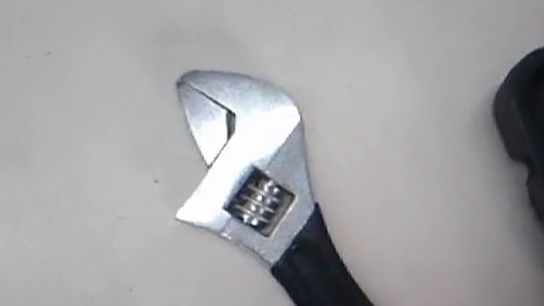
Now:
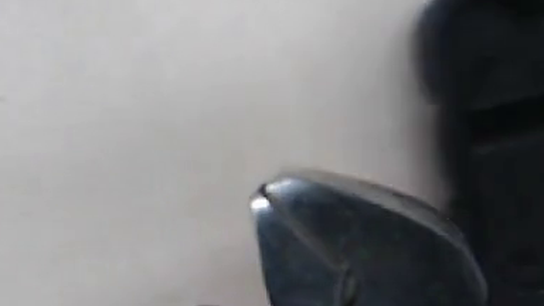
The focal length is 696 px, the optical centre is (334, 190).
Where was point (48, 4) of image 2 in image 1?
[195, 104]
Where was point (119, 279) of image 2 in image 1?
out of view
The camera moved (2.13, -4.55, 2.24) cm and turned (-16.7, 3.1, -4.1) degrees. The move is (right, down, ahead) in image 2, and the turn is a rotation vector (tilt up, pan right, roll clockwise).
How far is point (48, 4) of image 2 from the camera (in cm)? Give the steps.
Same point in image 1: (195, 104)
Lens distortion: small
With the camera's turn undone = (195, 104) rotated by (16.7, -3.1, 4.1) degrees = (156, -131)
Shift in y = -131 − 4 = -135 px
Pixels from centre = -131 − 190 = -321 px
Depth = (focal length × move down − pixels from centre × move ahead) ÷ shift = (696 × (-4.55) − (-321) × 2.24) ÷ (-135) = (-3166.8 − (-719.04)) ÷ (-135) = -2447.76 ÷ (-135) = 18.1 cm
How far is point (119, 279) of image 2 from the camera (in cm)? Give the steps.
Same point in image 1: out of view, so can't triangulate
Estimated depth ≈ 19.7 cm
